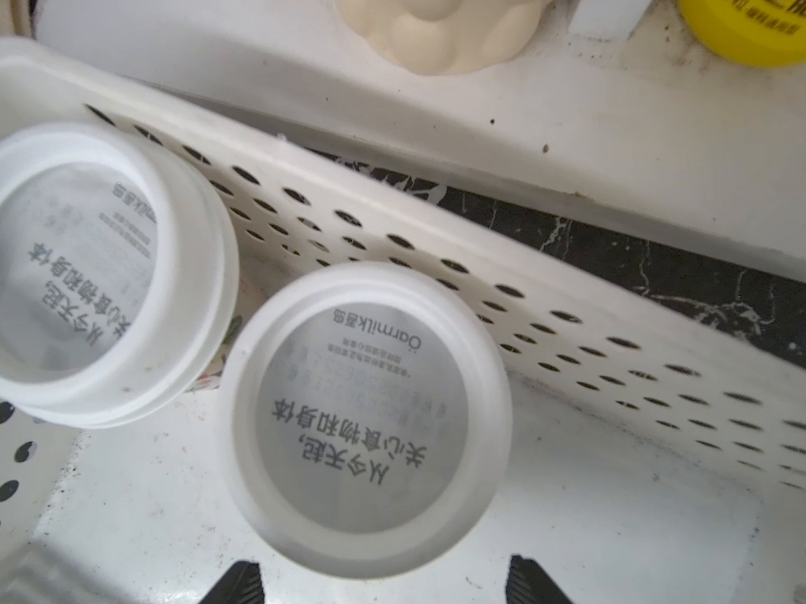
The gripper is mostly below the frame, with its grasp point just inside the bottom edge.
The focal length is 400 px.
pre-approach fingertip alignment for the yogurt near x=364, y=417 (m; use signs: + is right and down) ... -0.006, -0.034
